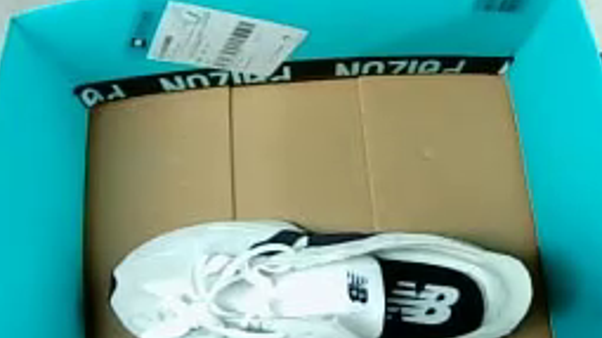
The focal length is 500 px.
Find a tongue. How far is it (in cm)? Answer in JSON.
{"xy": [343, 291], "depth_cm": 30.1}
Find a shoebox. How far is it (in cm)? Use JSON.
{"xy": [437, 100], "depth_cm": 43.4}
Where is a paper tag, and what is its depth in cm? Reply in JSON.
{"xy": [201, 36], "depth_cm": 33.6}
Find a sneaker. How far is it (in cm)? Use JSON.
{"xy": [232, 296], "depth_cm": 30.1}
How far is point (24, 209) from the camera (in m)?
0.286
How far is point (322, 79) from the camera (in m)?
0.428
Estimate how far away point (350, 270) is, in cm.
30.8
